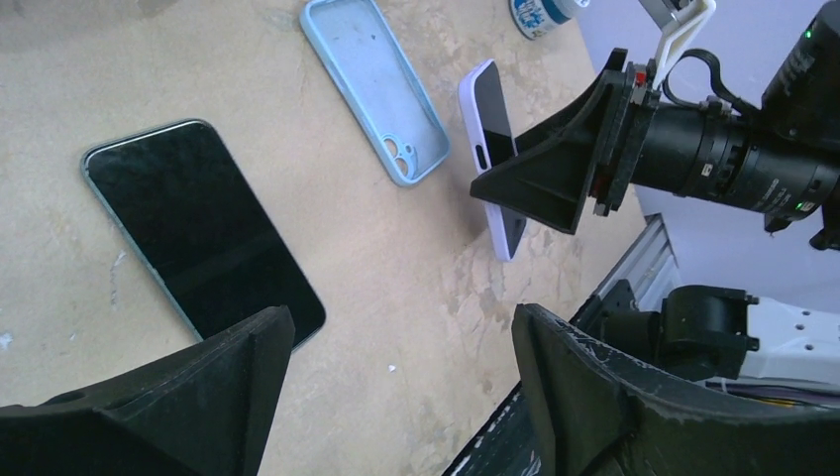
Query: Find: distance between gripper tips and the bare phone near (198, 223).
[A] 7.7 centimeters
[B] 15.0 centimeters
Result: [B]
